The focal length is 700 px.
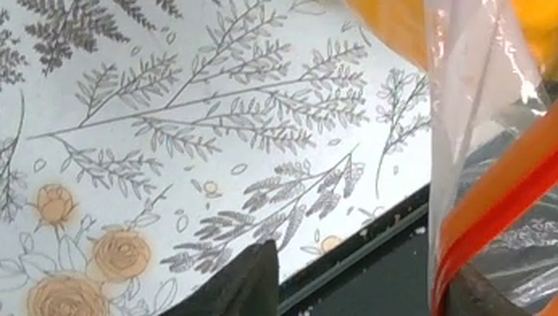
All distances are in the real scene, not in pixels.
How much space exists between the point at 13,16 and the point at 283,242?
160mm

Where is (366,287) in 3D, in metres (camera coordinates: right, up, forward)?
(0.047, -0.068, 0.358)

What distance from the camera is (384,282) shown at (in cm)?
35.7

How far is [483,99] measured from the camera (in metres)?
0.122

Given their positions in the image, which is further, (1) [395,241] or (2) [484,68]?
(1) [395,241]

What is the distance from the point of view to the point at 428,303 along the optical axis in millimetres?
360

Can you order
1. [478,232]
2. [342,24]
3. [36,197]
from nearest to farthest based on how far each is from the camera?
[478,232]
[342,24]
[36,197]

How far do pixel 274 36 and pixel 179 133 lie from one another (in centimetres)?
6.4

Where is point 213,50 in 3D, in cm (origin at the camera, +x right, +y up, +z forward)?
(-2.8, 4.8, 31.9)

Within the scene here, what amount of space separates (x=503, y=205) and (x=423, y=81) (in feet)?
0.734

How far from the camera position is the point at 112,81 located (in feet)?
1.062

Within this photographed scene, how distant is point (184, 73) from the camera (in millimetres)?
322

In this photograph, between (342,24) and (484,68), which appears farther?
(342,24)

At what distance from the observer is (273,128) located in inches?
13.05

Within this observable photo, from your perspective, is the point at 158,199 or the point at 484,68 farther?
the point at 158,199

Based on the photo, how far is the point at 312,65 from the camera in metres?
0.321

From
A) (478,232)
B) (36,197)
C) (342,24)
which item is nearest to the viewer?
(478,232)

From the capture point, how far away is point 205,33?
316mm

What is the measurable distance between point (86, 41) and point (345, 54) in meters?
0.115

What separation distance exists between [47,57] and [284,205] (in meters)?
0.127

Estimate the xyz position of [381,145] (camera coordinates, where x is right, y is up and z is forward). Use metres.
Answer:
(0.050, 0.006, 0.334)

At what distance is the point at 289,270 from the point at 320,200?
41 mm

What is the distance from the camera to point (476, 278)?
115 mm
